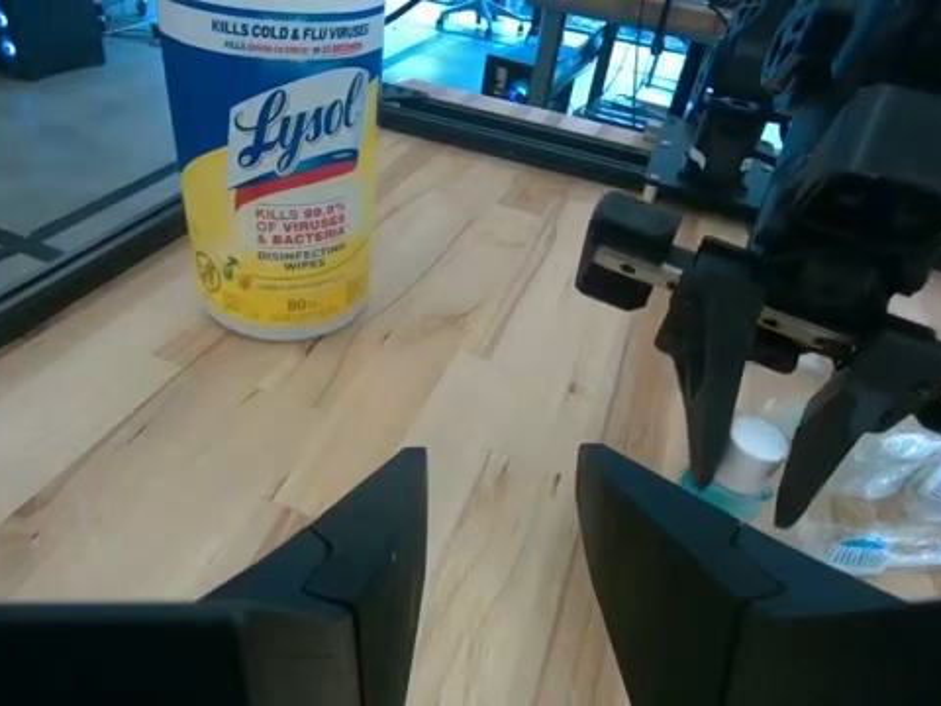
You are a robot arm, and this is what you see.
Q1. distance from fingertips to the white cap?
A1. 15.4 cm

